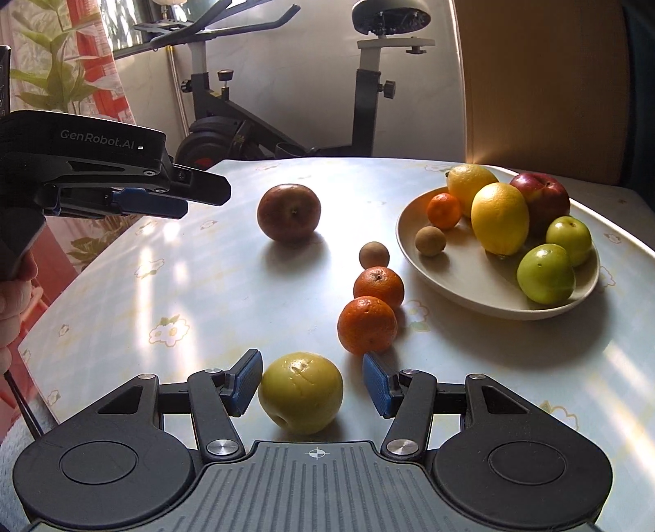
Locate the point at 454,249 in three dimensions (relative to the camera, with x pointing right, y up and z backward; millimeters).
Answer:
(127, 35, -255)

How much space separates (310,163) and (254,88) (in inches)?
33.07

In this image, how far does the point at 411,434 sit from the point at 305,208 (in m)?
0.256

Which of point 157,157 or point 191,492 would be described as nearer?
point 191,492

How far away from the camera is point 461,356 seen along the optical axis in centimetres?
18.1

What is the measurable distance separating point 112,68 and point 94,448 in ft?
3.237

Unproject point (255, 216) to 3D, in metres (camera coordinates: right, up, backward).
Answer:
(-0.076, 0.092, -0.386)

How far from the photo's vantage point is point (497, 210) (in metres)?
0.204

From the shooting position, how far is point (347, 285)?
0.254 meters

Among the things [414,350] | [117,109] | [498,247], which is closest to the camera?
[414,350]

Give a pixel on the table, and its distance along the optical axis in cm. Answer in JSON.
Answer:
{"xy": [229, 295], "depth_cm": 27.6}

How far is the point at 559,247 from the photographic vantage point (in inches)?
6.51

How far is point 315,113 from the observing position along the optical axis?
40.78 inches

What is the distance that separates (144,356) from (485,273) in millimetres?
300

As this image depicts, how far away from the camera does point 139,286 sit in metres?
0.321

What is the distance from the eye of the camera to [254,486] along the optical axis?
0.047m

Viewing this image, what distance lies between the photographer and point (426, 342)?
0.196m

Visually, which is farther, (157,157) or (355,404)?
(355,404)
